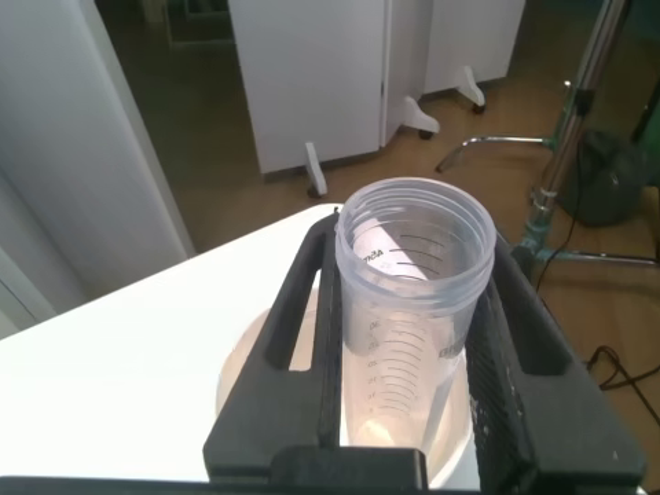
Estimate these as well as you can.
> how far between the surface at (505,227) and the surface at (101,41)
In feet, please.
~3.5 feet.
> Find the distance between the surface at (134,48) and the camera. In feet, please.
~7.2 feet.
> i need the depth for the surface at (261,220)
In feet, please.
~4.5 feet.
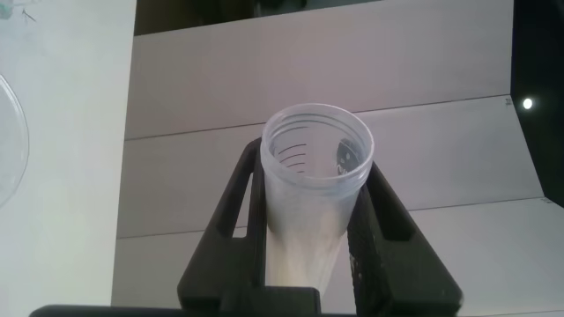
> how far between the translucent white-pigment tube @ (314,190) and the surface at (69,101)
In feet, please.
~1.0 feet.
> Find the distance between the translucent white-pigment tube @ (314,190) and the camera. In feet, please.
~0.3 feet.
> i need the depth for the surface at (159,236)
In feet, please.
~3.5 feet.
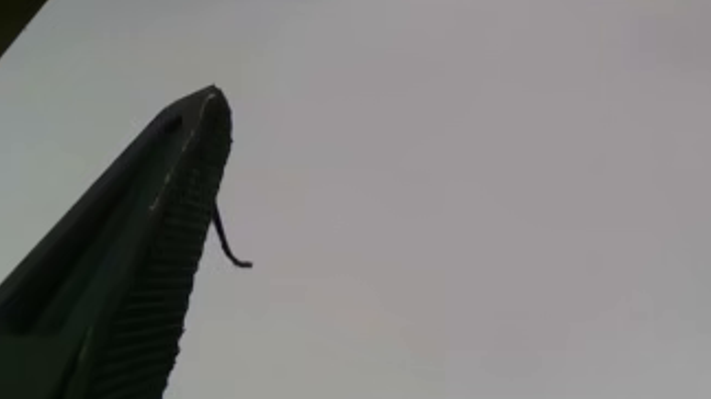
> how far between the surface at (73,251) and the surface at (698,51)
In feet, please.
~1.2 feet.
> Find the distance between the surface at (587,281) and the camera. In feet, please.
~0.9 feet.
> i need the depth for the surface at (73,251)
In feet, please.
~0.3 feet.
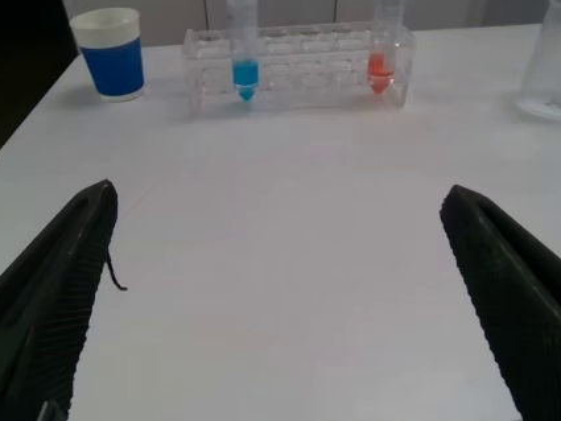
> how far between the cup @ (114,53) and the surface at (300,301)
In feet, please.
~1.2 feet.
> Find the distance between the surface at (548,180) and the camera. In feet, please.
~1.3 feet.
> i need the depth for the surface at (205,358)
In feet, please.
~0.8 feet.
